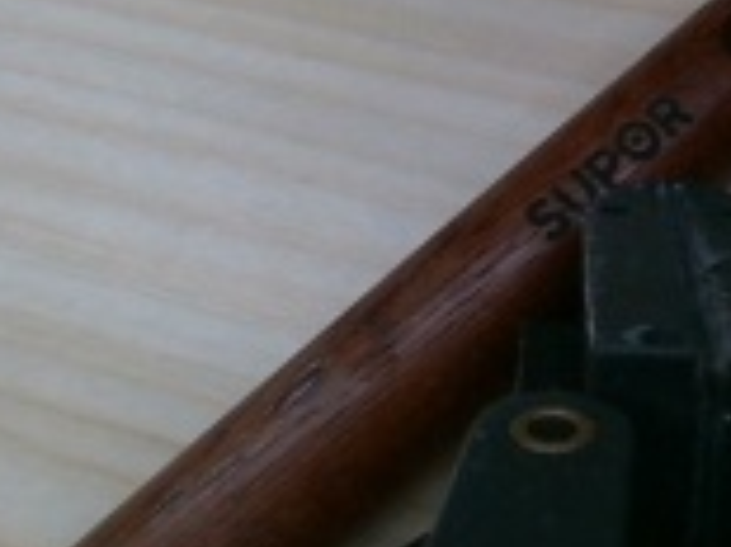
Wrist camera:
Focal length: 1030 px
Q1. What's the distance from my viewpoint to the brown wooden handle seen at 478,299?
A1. About 9.1 centimetres

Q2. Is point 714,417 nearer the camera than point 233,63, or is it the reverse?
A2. Point 714,417

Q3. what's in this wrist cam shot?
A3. A reddish-brown wooden rod marked SUPOR lies diagonally on a pale wood-grain surface, with dark gripper parts at the lower right.

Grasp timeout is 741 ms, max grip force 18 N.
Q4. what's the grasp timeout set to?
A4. 741 ms

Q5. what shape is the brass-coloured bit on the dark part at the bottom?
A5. It's a round ring with a hole in the middle.

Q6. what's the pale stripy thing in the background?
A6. a light wood-grain surface

